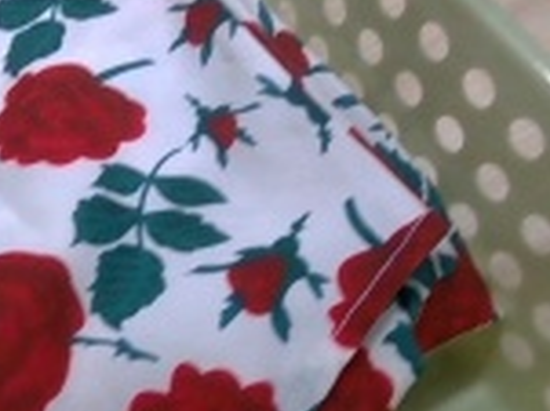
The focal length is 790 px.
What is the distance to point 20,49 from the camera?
19.6 centimetres

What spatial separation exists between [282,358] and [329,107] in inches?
2.45

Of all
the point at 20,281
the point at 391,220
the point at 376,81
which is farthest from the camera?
the point at 376,81

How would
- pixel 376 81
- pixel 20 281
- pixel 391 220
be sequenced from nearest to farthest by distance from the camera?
pixel 20 281 → pixel 391 220 → pixel 376 81

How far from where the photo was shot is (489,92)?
170mm

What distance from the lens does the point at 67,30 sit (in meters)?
0.198

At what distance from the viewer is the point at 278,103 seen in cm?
18.2

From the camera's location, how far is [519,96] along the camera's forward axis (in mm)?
164

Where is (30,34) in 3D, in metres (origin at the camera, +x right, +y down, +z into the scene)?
(-0.063, -0.044, 0.199)

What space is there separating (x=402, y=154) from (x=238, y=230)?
45 millimetres

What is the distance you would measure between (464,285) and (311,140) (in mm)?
48

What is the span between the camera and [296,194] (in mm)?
175

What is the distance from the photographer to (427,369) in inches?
8.15

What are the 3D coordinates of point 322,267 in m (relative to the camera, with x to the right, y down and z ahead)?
(0.009, 0.013, 0.165)

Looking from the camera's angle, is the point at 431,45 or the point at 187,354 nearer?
the point at 187,354

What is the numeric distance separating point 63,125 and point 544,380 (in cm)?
12.6

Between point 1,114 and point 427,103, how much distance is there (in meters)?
0.100

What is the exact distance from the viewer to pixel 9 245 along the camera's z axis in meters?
0.157

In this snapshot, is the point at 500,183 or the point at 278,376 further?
the point at 500,183

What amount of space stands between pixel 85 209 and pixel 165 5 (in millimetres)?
64

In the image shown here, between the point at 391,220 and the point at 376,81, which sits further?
the point at 376,81

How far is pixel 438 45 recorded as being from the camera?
177 millimetres

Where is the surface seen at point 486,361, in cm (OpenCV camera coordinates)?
(5.2, 3.9, 20.2)
